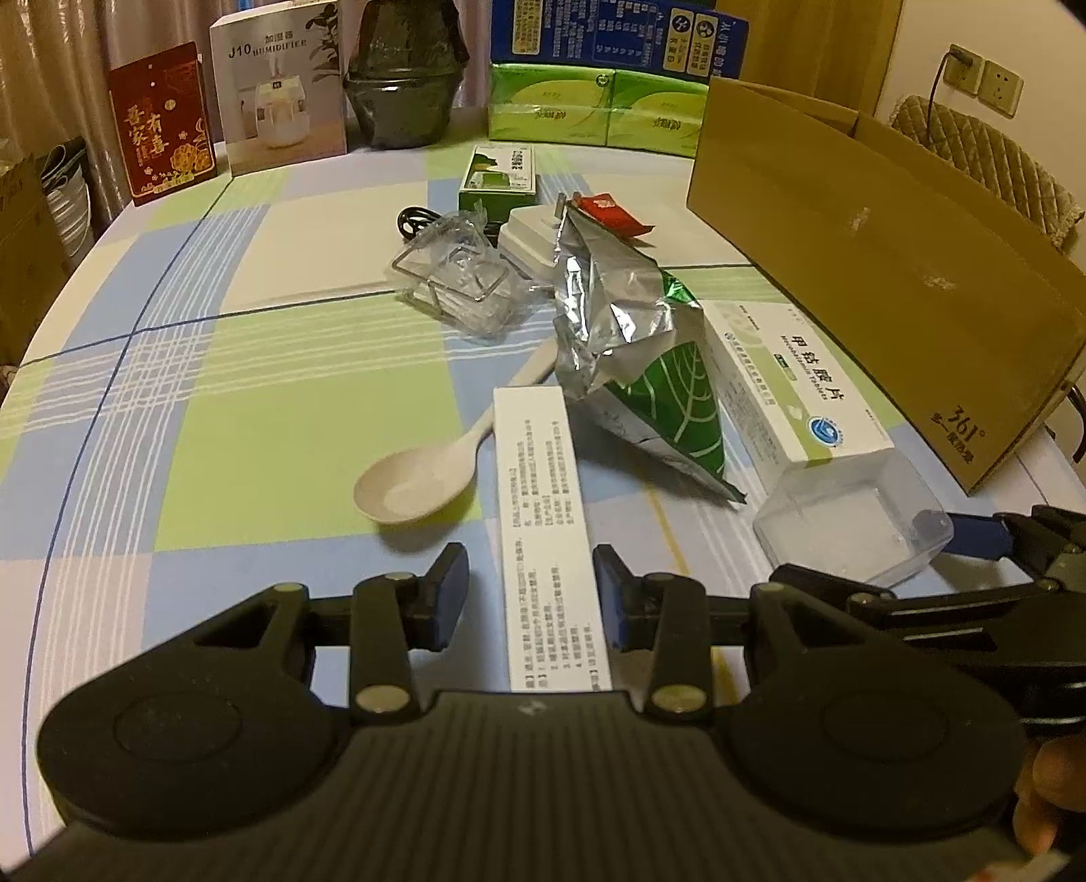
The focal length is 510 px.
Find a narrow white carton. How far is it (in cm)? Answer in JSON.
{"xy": [544, 516], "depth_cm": 15.1}
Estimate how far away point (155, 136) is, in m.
0.34
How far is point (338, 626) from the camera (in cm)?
9.3
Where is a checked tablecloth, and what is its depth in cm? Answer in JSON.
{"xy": [204, 421], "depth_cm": 21.8}
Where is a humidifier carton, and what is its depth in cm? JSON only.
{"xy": [286, 89], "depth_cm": 37.5}
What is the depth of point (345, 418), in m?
0.23
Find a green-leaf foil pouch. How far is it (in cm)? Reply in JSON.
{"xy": [652, 380], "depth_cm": 19.4}
